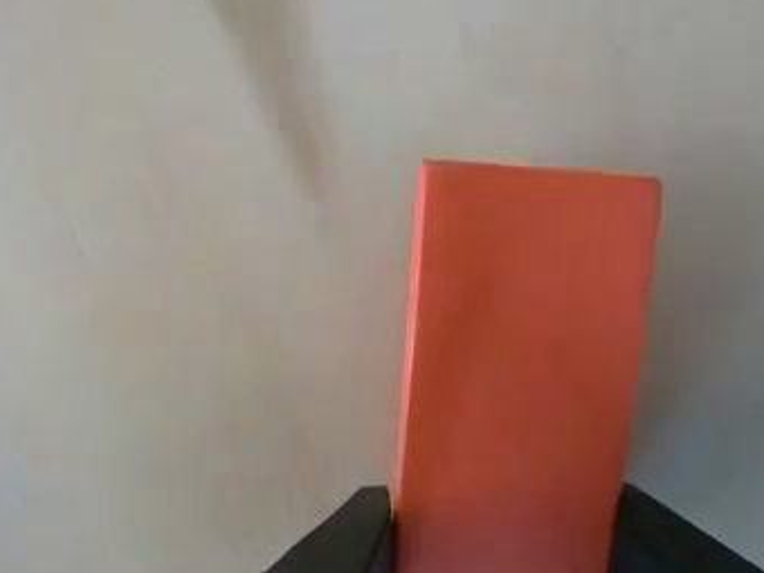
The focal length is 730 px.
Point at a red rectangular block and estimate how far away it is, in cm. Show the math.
Pixel: (535, 243)
Opposite edges: (406, 387), (632, 406)
Size in pixels = √((632 - 406)² + (406 - 387)²) = 227 px
Actual size ≈ 2.8 cm
Distance = focal length · actual size / size in pixels = 730 · 2.8 / 227 = 9.0 cm
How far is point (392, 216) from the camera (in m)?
0.121
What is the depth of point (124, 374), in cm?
12.7
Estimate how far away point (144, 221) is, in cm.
12.3
